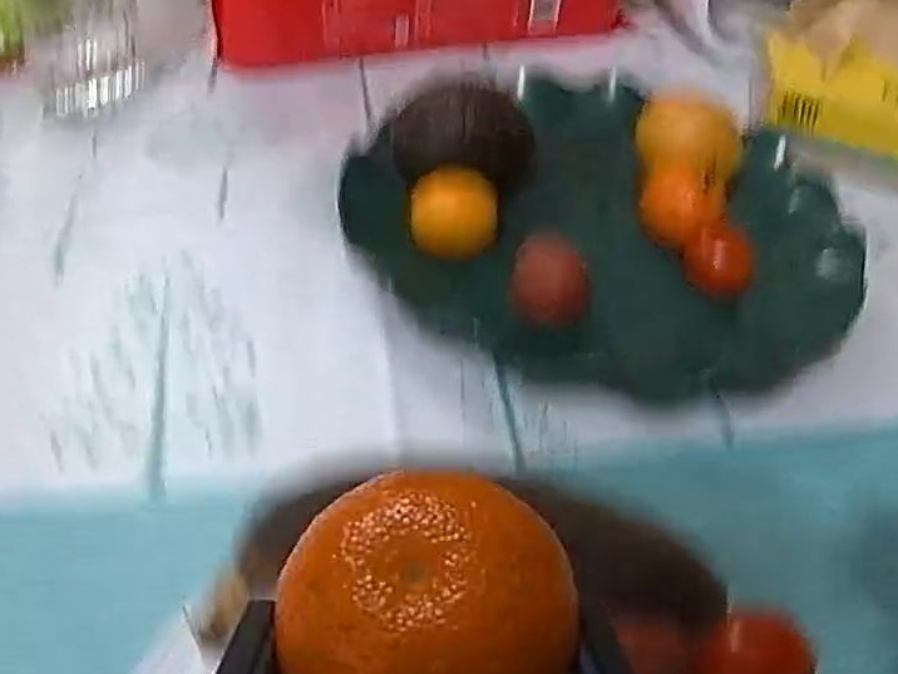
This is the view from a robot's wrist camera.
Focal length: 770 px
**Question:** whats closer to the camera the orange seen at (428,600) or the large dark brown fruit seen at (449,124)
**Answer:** orange

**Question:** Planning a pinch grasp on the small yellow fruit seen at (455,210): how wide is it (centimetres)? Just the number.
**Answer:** 3.6

